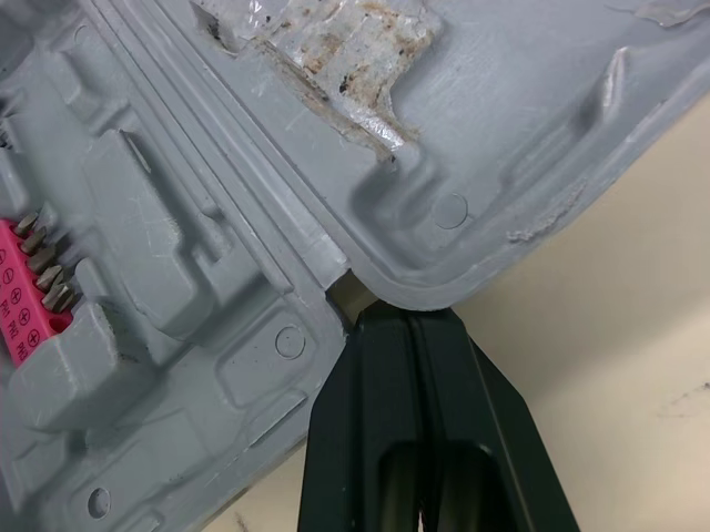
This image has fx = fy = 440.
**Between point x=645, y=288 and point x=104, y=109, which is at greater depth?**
point x=104, y=109

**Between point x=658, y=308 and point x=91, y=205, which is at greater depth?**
point x=91, y=205

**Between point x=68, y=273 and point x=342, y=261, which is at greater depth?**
point x=68, y=273

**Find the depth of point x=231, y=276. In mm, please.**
about 102 mm

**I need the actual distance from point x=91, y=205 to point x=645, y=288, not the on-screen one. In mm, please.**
about 148 mm

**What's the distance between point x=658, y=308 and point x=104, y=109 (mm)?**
about 160 mm

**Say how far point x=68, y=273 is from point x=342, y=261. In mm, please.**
about 90 mm

